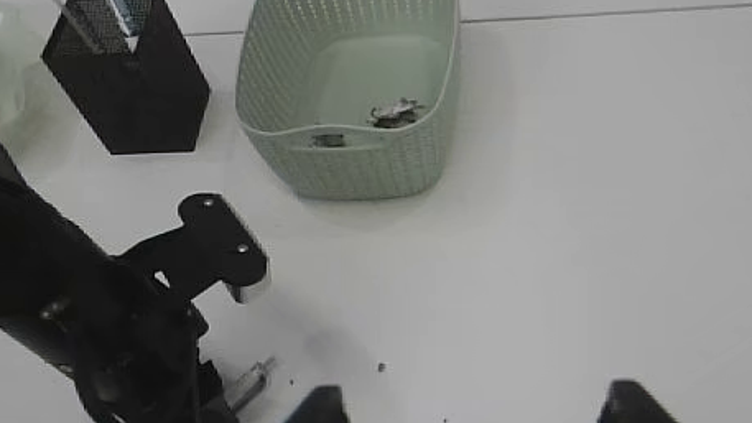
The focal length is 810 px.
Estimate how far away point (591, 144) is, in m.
0.630
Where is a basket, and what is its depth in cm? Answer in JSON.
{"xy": [352, 33], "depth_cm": 71.5}
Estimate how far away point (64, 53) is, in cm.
60.2
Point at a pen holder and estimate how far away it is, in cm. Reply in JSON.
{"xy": [140, 99], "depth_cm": 61.5}
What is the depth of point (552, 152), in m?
0.629
